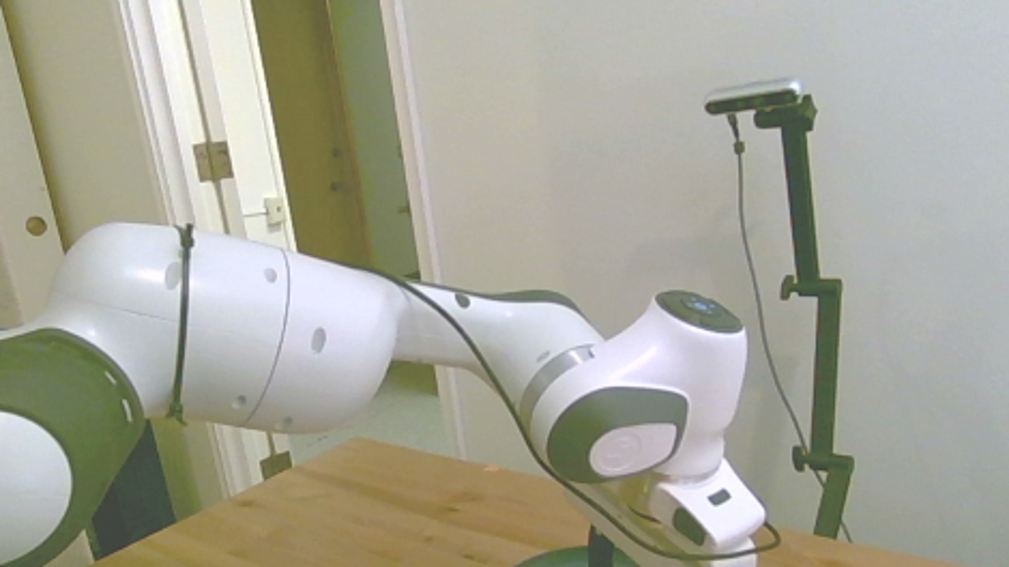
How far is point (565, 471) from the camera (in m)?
0.599
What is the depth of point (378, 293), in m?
0.508
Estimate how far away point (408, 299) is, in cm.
59.0
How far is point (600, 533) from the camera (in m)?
0.787
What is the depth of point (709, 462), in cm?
65.6
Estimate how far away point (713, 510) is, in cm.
65.2
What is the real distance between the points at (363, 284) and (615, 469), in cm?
22.8
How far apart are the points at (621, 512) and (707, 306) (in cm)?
21.6
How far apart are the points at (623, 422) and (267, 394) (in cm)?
24.6
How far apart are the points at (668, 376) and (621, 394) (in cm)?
4.2
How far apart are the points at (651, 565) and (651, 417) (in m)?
0.200
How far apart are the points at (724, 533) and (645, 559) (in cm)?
10.9
